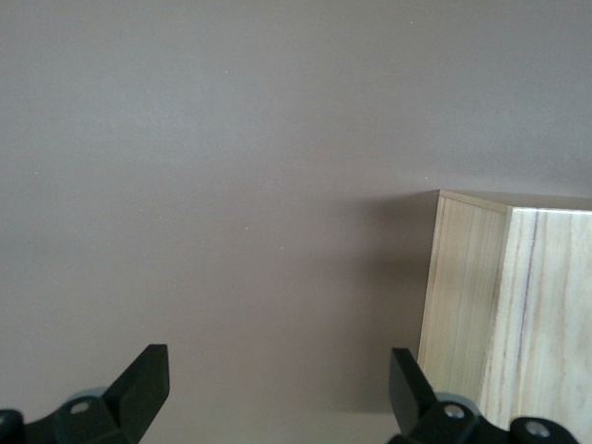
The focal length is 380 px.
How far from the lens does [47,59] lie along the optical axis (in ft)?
1.89

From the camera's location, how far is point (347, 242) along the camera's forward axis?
623 mm

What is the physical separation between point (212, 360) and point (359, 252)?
1.049 ft

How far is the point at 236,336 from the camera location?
2.136 ft

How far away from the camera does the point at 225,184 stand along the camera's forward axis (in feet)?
1.99

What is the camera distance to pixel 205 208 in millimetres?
614

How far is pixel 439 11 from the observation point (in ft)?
1.85

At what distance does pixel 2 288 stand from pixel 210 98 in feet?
1.56

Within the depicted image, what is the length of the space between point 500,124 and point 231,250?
476mm

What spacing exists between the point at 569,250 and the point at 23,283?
0.80 metres

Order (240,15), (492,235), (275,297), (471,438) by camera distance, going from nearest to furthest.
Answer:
(471,438), (492,235), (240,15), (275,297)

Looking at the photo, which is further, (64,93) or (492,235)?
(64,93)

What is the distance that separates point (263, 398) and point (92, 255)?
1.268ft

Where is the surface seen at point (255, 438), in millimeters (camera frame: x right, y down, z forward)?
(-75, 399, 685)

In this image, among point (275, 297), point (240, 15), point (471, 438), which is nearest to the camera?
point (471, 438)

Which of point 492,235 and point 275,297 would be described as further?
point 275,297

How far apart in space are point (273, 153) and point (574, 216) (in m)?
0.41

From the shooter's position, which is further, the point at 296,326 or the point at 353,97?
the point at 296,326

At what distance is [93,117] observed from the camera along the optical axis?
23.26 inches

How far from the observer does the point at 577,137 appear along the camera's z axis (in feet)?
1.95

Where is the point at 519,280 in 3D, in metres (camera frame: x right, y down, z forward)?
(0.249, 0.065, 0.410)

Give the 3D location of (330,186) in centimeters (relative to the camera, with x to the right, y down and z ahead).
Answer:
(5.6, -5.8, 60.8)

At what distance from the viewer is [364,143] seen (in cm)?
59.6
